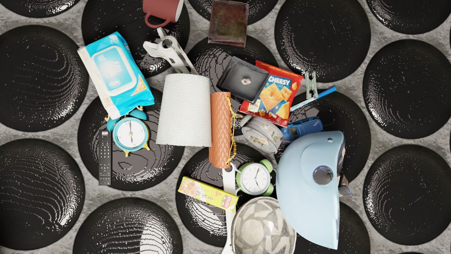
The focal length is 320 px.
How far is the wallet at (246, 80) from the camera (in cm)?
82.1
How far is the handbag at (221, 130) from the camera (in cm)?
77.8
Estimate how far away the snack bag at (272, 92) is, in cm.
83.3
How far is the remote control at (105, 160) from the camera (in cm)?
81.1
